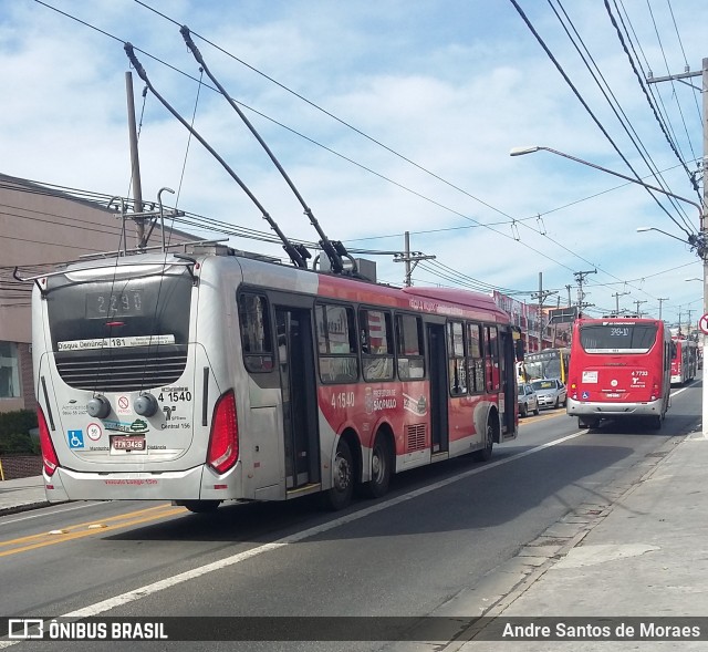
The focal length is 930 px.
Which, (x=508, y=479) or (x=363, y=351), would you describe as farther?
(x=508, y=479)

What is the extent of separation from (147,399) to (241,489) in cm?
136

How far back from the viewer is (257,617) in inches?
272

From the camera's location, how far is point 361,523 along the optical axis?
11.2m

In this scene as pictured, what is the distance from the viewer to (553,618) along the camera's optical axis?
21.1ft

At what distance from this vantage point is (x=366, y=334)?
12930 mm

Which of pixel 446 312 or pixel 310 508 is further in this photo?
pixel 446 312

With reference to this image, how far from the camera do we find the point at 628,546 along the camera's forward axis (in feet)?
29.4

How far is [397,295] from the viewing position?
14273mm

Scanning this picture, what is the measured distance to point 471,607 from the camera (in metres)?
7.28

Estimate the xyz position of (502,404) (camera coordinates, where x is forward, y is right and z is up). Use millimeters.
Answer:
(19266, 3086, -1629)

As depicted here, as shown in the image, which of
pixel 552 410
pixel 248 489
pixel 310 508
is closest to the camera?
pixel 248 489

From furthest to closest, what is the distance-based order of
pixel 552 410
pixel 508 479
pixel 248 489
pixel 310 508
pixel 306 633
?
pixel 552 410, pixel 508 479, pixel 310 508, pixel 248 489, pixel 306 633

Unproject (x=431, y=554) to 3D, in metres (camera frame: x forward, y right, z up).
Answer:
(9.34, 0.78, -2.29)

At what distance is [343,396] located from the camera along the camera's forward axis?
1196 cm

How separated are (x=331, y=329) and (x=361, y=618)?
5403mm

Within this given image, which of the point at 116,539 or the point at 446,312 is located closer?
the point at 116,539

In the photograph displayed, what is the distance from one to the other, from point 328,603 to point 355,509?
4.92 m

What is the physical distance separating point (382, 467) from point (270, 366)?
11.8ft

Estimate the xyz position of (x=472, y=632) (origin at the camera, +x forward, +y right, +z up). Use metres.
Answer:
(6.33, 0.81, -2.09)

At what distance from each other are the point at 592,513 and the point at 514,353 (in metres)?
8.51

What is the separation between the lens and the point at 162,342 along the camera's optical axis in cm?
963

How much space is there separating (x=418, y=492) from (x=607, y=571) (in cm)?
633
